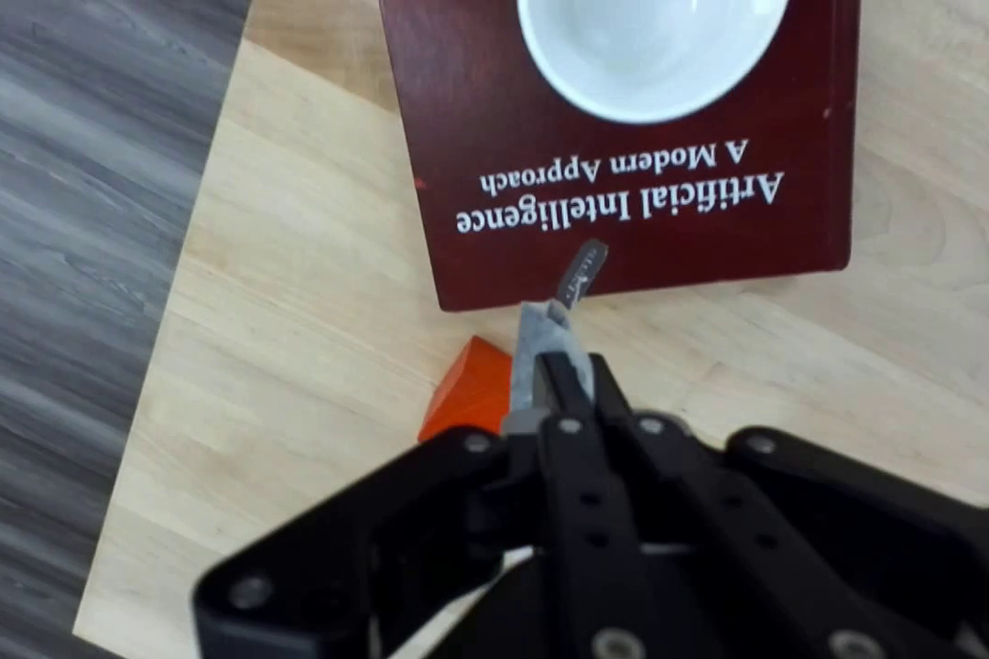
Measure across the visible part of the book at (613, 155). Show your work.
Real size: about 19.6 cm
Endpoints: (409, 155), (853, 155)
Size in pixels = 853 - 409 = 444 px
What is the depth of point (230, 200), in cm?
38.2
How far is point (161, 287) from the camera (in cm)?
142.0
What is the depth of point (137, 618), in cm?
52.3
